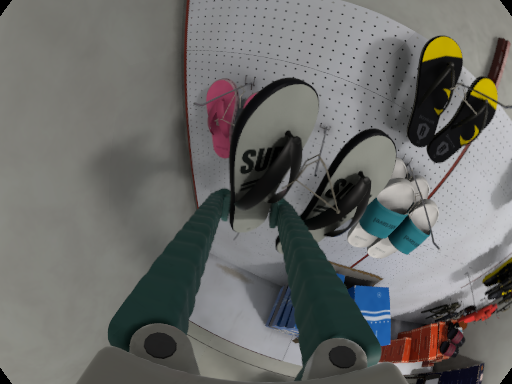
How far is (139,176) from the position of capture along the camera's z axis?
0.592m

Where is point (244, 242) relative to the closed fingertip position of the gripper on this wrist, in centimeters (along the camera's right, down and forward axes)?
(-5.9, 27.2, 77.2)

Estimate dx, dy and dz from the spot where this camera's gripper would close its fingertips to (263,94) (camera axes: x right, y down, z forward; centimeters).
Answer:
(1.6, -11.1, -15.3)

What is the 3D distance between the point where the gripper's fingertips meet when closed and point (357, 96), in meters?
0.374

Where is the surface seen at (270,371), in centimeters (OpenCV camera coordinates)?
(10.9, 134.5, 94.0)

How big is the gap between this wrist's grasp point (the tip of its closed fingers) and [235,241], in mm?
866

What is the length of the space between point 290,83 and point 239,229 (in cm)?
23.7

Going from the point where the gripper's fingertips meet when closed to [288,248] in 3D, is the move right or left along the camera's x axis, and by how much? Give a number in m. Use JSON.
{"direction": "right", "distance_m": 0.038}

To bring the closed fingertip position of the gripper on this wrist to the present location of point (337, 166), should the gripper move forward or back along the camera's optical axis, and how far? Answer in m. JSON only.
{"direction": "back", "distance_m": 0.104}

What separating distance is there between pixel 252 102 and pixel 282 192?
130mm

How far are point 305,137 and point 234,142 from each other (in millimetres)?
86

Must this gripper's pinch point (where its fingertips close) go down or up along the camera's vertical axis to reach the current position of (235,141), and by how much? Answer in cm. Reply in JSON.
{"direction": "up", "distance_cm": 7.4}

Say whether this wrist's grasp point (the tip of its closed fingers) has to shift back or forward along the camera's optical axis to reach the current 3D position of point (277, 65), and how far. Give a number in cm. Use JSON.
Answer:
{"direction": "forward", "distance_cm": 10.0}

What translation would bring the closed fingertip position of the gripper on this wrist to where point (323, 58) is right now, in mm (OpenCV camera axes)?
(169, -343, 44)

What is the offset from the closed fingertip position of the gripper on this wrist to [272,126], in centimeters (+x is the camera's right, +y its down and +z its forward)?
(2.5, -9.0, -12.6)

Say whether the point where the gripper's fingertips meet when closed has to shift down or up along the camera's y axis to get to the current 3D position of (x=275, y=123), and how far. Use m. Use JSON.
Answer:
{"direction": "up", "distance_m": 0.093}

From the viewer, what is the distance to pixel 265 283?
1.339m

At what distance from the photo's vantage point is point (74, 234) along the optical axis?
364 mm

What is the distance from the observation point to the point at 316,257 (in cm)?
11.8

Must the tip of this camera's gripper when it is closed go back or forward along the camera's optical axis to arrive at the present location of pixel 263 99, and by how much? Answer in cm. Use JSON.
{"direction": "back", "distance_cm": 15.3}
